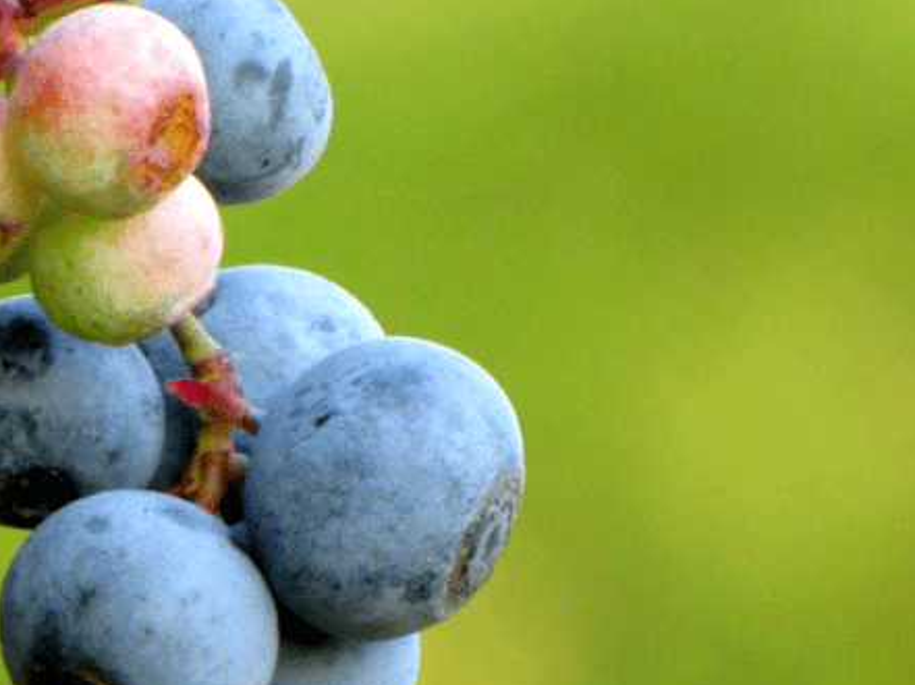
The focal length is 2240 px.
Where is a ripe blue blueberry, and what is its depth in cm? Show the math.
Pixel: (382, 488)
Edges: (316, 625), (449, 349)
Size in the image = √((449 − 316)² + (625 − 349)²) = 306 px
Actual size ≈ 1.6 cm
Distance from the camera = focal length × actual size / size in the image = 2240 × 1.6 / 306 = 11.7 cm
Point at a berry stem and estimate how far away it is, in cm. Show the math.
Pixel: (212, 412)
Edges: (198, 316), (216, 511)
Size in the image = √((216 − 198)² + (511 − 316)²) = 196 px
Actual size ≈ 1.0 cm
Distance from the camera = focal length × actual size / size in the image = 2240 × 1.0 / 196 = 11.4 cm
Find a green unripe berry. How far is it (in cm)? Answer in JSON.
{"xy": [127, 266], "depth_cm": 10.8}
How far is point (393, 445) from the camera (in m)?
0.116
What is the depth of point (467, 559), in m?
0.118
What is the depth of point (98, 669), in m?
0.117
